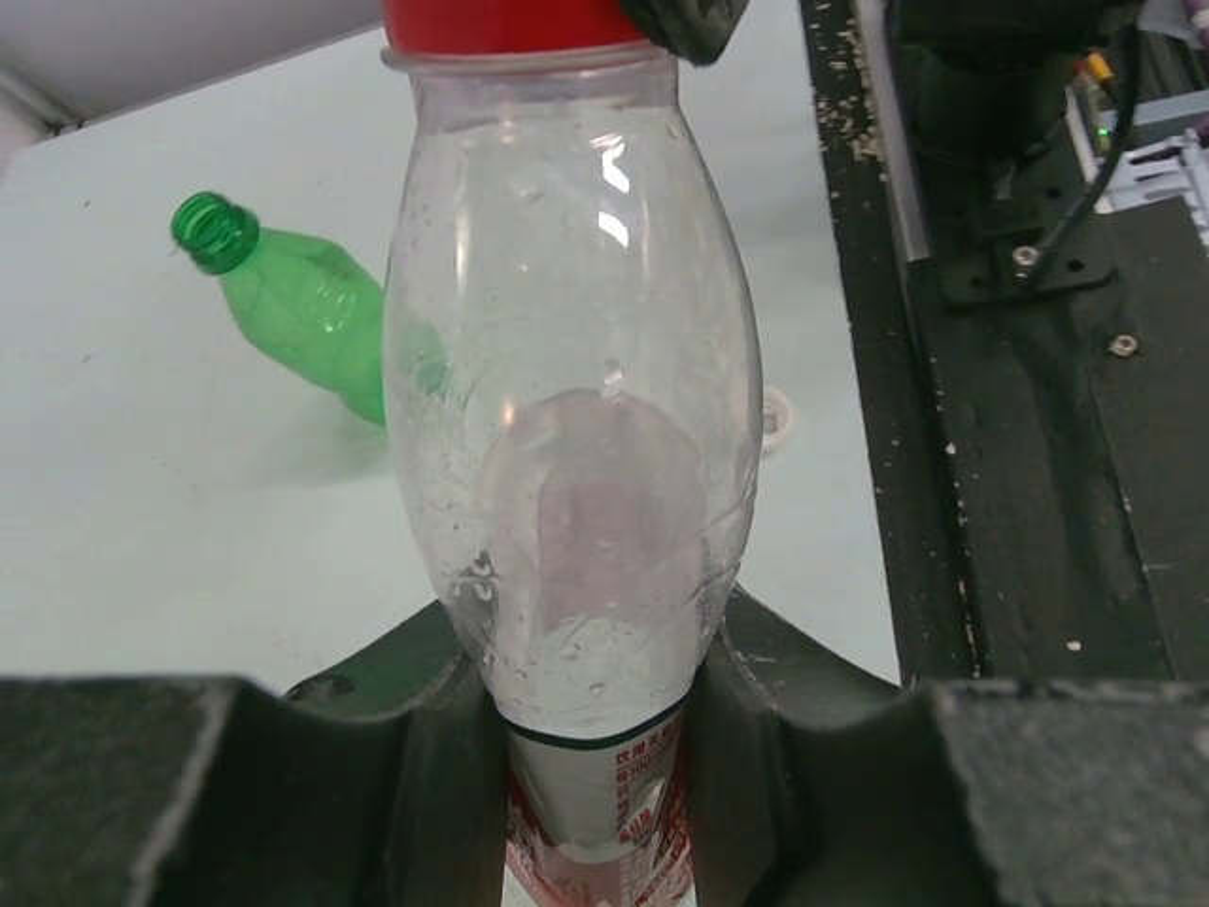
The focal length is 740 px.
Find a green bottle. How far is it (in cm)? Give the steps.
Pixel: (305, 303)
Endpoints: (258, 349), (329, 241)
Size in pixels = √((329 - 258)² + (349 - 241)²) = 129 px
True size ≈ 5.8 cm
Depth = focal length · true size / size in pixels = 740 · 5.8 / 129 = 33.3 cm
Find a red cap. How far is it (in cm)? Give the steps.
Pixel: (601, 29)
Endpoints: (386, 27), (635, 27)
Size in pixels = 635 - 386 = 249 px
True size ≈ 2.5 cm
Depth = focal length · true size / size in pixels = 740 · 2.5 / 249 = 7.4 cm
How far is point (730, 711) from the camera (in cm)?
7.9
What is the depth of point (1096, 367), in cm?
31.3
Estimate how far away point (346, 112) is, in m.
0.543
